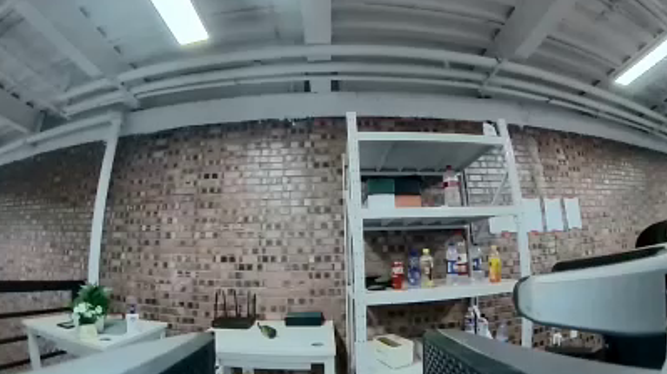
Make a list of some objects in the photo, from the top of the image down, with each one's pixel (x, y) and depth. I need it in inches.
dark green box: [412, 186]; 51.1 in
white paper sheet: [552, 207]; 74.2 in
white paper sheet: [532, 207]; 74.4 in
white paper sheet: [500, 224]; 72.7 in
dark green box: [308, 318]; 62.4 in
white tissue box: [393, 351]; 42.3 in

